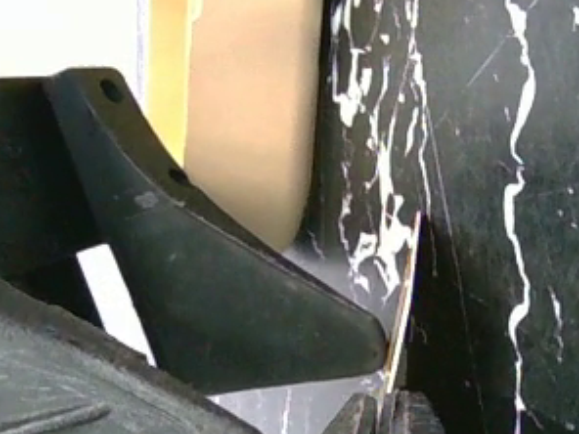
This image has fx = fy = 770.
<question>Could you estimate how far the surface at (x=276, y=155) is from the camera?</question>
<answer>0.252 meters.</answer>
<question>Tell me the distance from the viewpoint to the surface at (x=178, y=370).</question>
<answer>0.231 meters.</answer>
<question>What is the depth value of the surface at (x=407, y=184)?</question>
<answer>0.195 meters.</answer>
